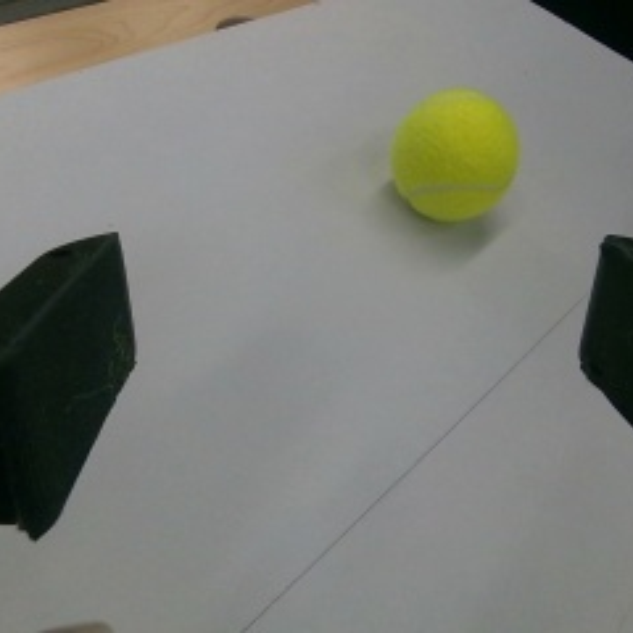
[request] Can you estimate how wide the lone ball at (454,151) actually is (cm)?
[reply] Approximately 6.3 centimetres
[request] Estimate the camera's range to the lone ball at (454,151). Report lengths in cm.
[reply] Approximately 27.6 centimetres
